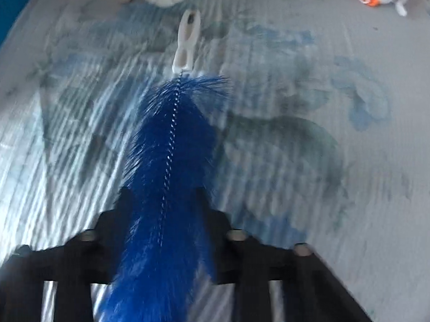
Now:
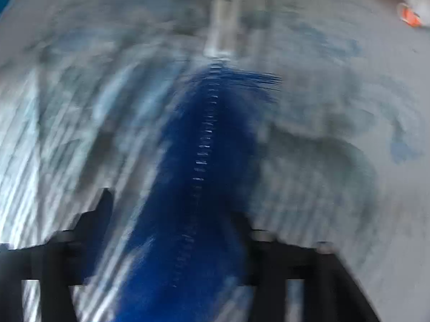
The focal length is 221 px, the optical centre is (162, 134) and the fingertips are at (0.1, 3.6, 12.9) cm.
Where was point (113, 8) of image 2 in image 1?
[98, 35]
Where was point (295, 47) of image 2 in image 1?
[249, 47]
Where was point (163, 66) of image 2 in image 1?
[140, 79]
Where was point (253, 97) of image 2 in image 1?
[211, 97]
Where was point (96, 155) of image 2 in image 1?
[92, 154]
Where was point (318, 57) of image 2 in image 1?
[271, 52]
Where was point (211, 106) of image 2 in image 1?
[173, 113]
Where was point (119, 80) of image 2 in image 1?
[106, 94]
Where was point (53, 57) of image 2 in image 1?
[52, 82]
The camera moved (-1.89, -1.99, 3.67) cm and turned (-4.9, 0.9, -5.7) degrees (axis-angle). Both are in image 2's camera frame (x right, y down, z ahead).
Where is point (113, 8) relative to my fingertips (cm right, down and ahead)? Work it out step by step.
Same point in image 1: (98, 35)
Lens distortion: large, but it mostly cancels out here
With the camera's turn undone = (98, 35) rotated by (4.9, -0.9, 5.7) degrees = (103, 4)
Shift in x = 103 - 113 = -10 px
Pixels from centre = 103 - 162 = -59 px
Depth = (focal length * move right - pixels from centre * move ahead) / shift = (221 * (-1.89) - (-59) * 3.67) / (-10) = (-417.69 - (-216.53)) / (-10) = -201.16 / (-10) = 20.1 cm
Right of the camera: about -5.2 cm
Down from the camera: about -13.4 cm
From the fingertips = (right, down, depth) - fingertips = (-5.2, -13.4, 20.1) - (0.1, 3.6, 12.9) = (-5.3, -17.0, 7.2) cm
If I closed now, would that point be between the fingertips? no
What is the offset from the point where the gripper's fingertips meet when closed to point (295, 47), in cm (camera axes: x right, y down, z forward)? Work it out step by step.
Same point in image 1: (249, 47)
Lens distortion: too large to triangulate
Depth: about 14.3 cm
Right of the camera: about 10.5 cm
Down from the camera: about -6.9 cm
From the fingertips = (right, down, depth) - fingertips = (10.5, -6.9, 14.3) - (0.1, 3.6, 12.9) = (10.4, -10.5, 1.4) cm
If I closed now, would that point be between the fingertips? no
